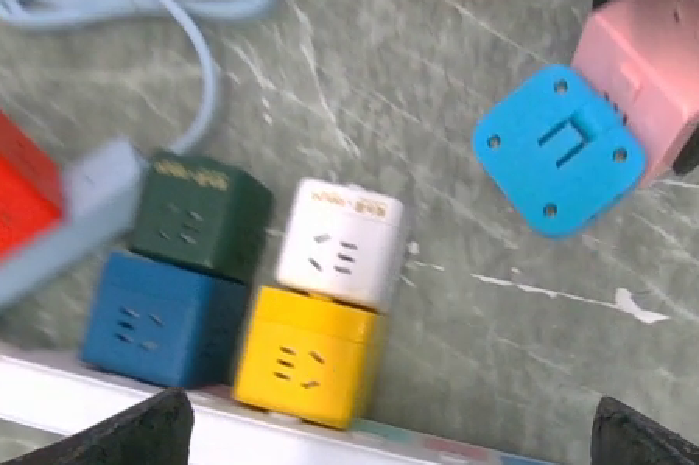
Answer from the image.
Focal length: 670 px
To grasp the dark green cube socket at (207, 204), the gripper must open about 6.7 cm.
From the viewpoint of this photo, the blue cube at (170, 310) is 33.4 cm away.
